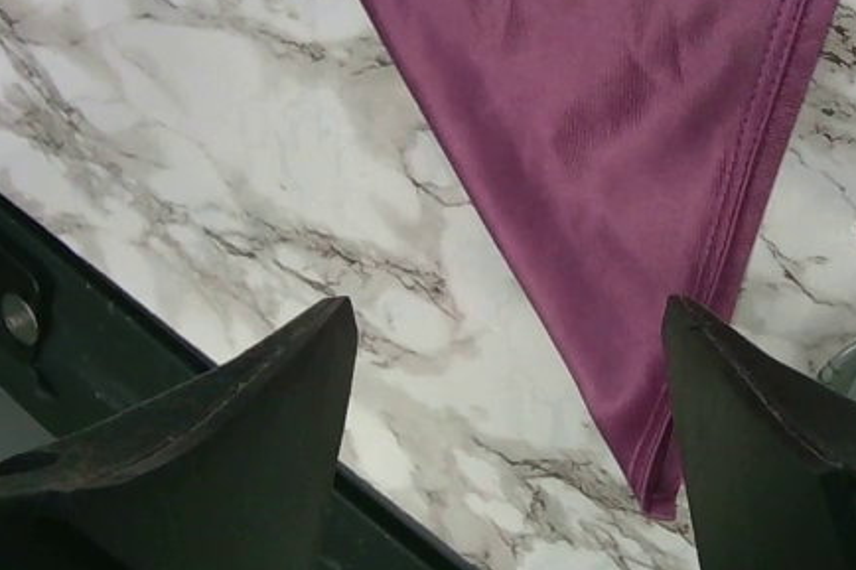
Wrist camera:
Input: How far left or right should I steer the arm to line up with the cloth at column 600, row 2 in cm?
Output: right: 2.5 centimetres
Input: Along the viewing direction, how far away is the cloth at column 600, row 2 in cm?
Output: 22.5 centimetres
